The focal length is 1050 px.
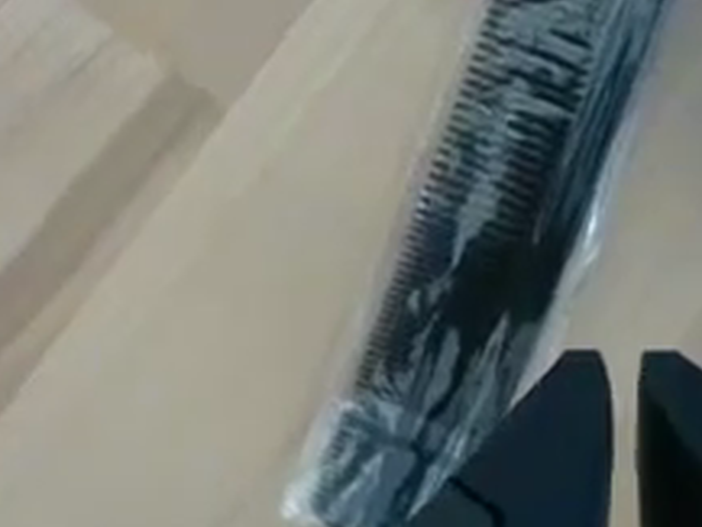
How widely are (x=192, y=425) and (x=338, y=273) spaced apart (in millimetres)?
40

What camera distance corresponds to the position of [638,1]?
187mm

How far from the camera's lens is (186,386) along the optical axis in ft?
0.675

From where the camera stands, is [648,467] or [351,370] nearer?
[648,467]

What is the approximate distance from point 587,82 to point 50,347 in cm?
11.2

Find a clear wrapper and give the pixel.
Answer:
(493,237)

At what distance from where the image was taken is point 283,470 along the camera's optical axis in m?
0.206

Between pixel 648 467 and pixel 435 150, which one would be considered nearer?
pixel 648 467

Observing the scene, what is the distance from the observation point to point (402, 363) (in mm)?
201

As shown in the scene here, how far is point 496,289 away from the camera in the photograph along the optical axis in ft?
0.648

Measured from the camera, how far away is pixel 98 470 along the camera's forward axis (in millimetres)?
210

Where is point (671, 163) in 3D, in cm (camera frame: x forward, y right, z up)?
(19.1, 6.1, 1.9)

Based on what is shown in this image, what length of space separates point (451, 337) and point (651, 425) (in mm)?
111

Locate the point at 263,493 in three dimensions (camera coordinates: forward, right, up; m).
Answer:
(0.207, -0.016, -0.044)

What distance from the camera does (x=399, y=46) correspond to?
0.193 m

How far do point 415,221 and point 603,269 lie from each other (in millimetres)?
37

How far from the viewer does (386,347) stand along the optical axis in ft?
0.660
